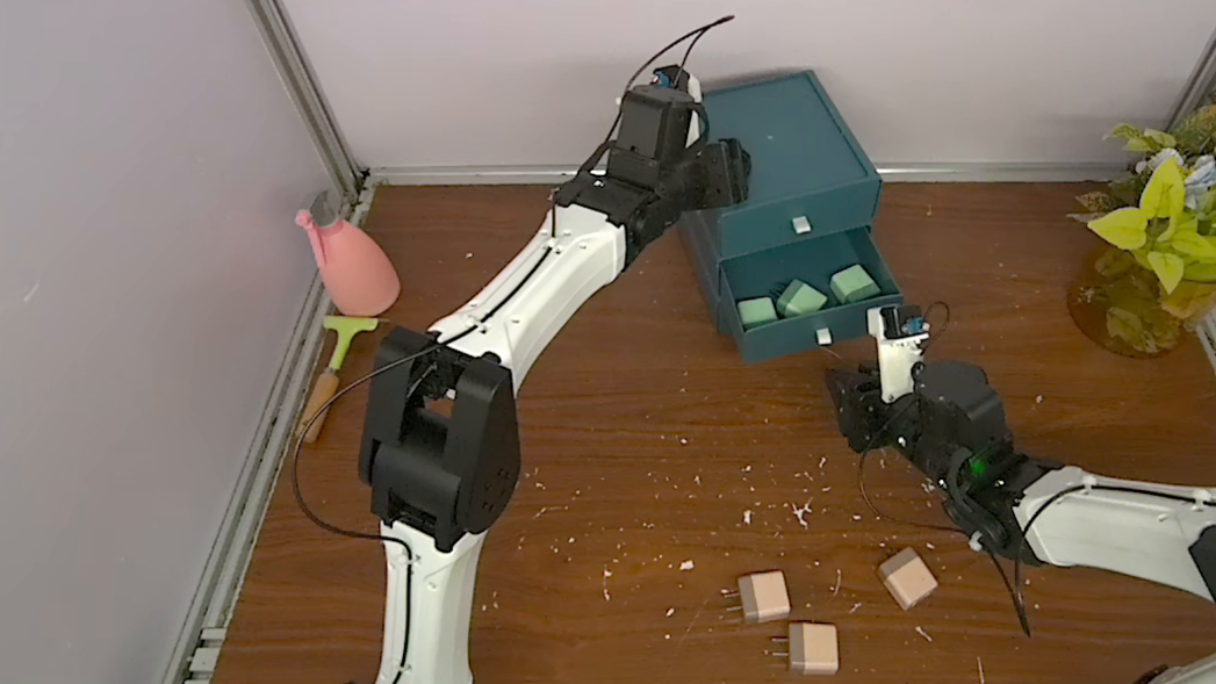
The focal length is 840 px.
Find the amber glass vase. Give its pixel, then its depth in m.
(1159, 278), 0.802 m
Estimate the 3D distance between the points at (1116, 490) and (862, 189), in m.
0.423
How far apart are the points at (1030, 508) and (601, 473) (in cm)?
47.8
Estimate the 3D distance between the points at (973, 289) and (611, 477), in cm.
53.0
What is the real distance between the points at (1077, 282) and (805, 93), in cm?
43.5
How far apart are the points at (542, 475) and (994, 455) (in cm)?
49.2
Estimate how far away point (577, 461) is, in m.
0.955
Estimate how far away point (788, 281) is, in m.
0.972
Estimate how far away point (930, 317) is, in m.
0.781
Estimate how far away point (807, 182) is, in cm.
92.2
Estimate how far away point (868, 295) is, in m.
0.964
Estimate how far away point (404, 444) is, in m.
0.562
